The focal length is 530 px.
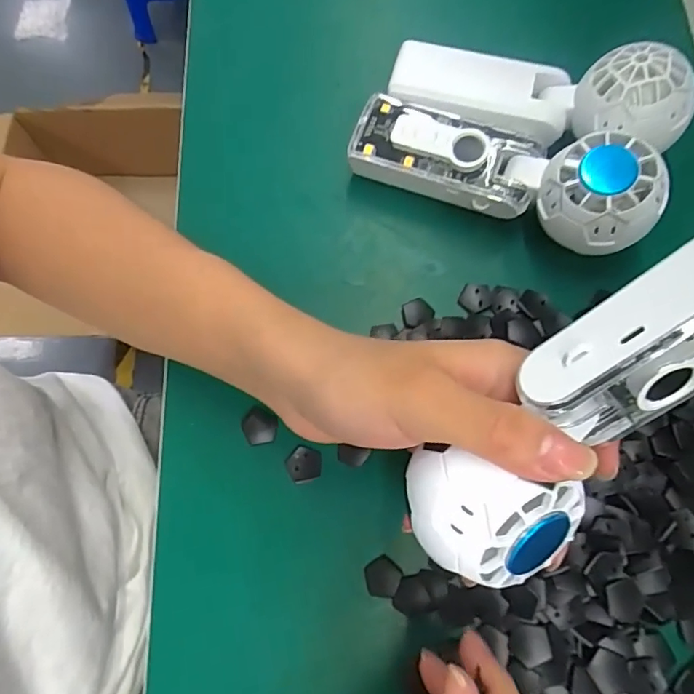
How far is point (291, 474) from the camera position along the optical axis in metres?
0.290

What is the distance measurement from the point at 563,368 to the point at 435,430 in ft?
0.161

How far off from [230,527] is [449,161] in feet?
0.787

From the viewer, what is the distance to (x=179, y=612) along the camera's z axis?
283 mm

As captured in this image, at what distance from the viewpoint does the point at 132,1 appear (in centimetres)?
126.3

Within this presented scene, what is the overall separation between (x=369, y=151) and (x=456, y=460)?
206 millimetres

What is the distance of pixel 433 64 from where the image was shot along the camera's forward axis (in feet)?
1.055

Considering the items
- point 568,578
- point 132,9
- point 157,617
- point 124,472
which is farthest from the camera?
point 132,9

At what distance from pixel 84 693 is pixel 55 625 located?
6.0 centimetres

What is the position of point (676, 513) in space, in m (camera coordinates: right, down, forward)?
(0.166, 0.084, 0.269)

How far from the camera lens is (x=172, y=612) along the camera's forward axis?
0.927 feet

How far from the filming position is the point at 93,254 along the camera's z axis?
0.282m

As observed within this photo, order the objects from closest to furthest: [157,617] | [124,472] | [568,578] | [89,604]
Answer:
[568,578] → [157,617] → [89,604] → [124,472]

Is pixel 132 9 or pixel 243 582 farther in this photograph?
pixel 132 9

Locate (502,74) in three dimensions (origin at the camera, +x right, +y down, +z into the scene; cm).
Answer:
(9.3, -16.4, 32.0)

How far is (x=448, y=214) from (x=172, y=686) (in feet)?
0.985

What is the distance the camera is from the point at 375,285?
32.6cm

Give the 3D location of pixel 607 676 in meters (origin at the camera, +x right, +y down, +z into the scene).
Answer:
(0.121, 0.154, 0.248)

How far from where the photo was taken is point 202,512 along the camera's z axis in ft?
0.965

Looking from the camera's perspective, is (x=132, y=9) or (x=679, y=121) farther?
(x=132, y=9)

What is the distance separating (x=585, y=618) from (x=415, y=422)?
0.499 ft

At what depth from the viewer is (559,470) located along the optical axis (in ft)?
0.551
